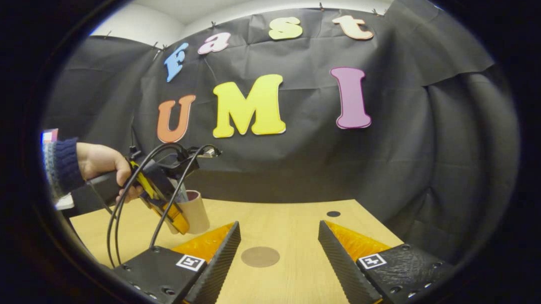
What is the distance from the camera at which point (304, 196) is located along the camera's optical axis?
2.277 ft

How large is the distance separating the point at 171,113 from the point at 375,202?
1.246 m

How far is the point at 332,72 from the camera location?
0.574m

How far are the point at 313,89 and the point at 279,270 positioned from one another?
28.68 inches

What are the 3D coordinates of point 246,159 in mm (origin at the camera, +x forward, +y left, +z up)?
(718, 109, -40)

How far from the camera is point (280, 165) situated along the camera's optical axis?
68.8cm

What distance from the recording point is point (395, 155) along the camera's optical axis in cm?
53.9

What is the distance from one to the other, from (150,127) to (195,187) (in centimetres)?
59.3

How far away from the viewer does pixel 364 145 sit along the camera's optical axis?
0.587 meters

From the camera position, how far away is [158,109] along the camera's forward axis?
0.877m

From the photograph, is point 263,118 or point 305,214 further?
point 263,118

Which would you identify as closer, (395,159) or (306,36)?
(395,159)

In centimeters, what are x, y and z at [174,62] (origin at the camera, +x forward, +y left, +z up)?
(87.4, 74.6, 77.0)

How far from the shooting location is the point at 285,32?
0.679 meters

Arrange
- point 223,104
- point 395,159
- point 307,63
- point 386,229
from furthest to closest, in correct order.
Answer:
point 223,104 > point 307,63 > point 395,159 > point 386,229

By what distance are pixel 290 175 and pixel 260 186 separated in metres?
0.149

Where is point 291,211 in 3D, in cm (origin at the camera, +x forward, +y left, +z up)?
(61.6, -8.4, -28.0)

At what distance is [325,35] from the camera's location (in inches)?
24.23

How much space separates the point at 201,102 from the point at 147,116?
50.1 centimetres

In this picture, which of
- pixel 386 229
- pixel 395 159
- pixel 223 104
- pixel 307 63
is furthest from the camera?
pixel 223 104

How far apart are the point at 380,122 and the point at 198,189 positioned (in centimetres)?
95.2

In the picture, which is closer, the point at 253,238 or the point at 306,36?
the point at 253,238

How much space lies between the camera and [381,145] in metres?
0.563
